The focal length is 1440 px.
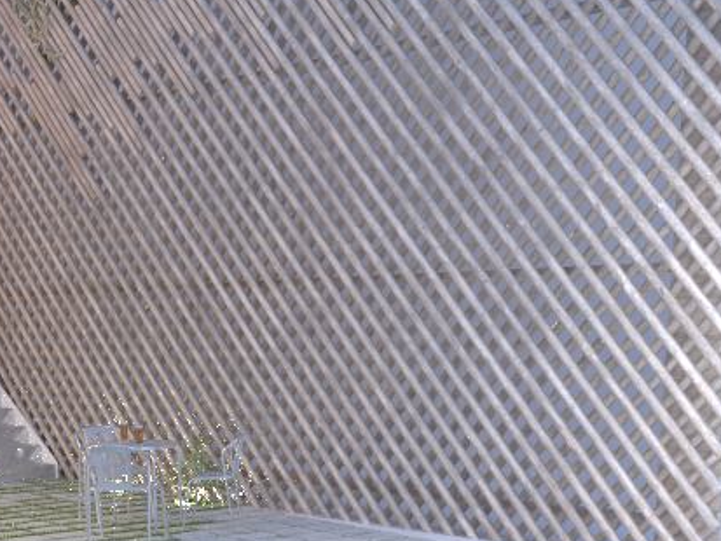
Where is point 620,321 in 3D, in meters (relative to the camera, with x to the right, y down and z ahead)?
(0.81, 0.18, 4.78)

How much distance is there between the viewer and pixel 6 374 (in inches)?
298

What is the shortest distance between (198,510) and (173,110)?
1673 mm

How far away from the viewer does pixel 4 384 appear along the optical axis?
26.0 ft

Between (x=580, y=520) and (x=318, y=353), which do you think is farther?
(x=318, y=353)

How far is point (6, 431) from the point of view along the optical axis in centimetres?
728

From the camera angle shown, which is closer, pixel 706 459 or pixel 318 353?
pixel 706 459

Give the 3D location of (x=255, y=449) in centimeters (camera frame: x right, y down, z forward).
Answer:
(-43, 72, 609)

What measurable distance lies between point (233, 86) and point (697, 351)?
8.29 ft

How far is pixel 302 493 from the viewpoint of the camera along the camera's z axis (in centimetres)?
597

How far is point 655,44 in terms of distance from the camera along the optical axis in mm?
6155

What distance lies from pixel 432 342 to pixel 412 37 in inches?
39.9

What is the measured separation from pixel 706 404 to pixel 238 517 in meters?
1.97

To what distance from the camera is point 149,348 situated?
6632mm

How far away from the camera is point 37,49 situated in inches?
286

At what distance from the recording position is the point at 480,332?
5.29m

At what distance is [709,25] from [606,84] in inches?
13.4

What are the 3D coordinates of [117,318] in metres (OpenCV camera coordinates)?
(-1.11, 0.22, 6.81)

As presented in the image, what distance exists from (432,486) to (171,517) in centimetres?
109

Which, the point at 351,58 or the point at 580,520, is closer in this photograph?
the point at 580,520

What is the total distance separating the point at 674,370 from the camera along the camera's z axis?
4.74 metres
